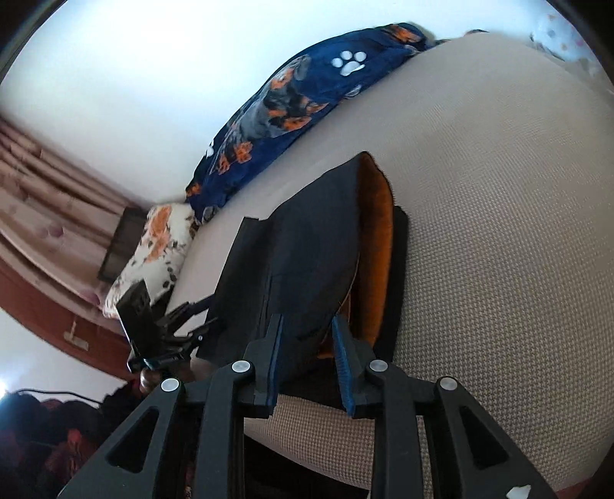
nearer to lens (pixel x=421, y=252 / pixel x=181, y=155): pixel x=421, y=252
pixel x=260, y=180 depth estimate (centimeters): 55.6
depth to pixel x=335, y=331 (centimeters): 10.3
nearer to lens (pixel x=267, y=86 / pixel x=170, y=190): pixel x=267, y=86
